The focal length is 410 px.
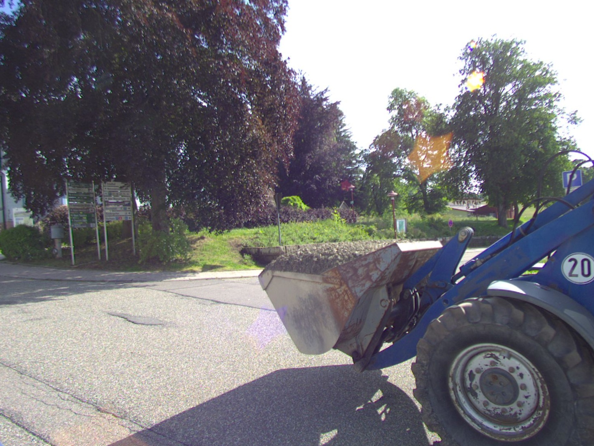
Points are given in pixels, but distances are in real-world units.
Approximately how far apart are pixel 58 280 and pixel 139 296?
4129 mm

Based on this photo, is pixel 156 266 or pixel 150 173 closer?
pixel 150 173

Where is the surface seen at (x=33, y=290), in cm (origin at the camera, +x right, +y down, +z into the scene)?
(-626, 154, 963)

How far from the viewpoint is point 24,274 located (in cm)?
1217

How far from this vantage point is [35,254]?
1422 cm

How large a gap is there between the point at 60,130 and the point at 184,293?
6.23 meters

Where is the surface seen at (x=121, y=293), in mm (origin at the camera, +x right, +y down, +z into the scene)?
(-3953, 1534, 9137)

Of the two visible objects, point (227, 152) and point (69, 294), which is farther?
point (227, 152)

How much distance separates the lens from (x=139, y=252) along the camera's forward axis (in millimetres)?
13338

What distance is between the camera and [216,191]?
48.4 ft

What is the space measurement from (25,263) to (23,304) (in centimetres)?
749

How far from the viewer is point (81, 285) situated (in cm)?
1041

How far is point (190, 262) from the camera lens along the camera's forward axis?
14.4 metres

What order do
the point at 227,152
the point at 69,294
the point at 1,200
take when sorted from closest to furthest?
the point at 69,294
the point at 227,152
the point at 1,200

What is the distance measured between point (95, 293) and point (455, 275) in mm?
8316

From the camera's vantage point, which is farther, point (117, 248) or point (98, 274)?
point (117, 248)

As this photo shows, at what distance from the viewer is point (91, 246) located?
1683cm

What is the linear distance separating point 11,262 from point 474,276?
53.7 feet

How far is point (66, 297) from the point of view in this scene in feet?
28.4

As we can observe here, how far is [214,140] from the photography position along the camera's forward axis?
12.1 metres

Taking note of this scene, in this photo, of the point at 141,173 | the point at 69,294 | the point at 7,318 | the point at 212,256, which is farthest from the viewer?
the point at 212,256

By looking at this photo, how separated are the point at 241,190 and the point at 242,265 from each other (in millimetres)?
2823

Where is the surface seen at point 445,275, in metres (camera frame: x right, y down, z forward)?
(1.24, 0.43, 3.40)
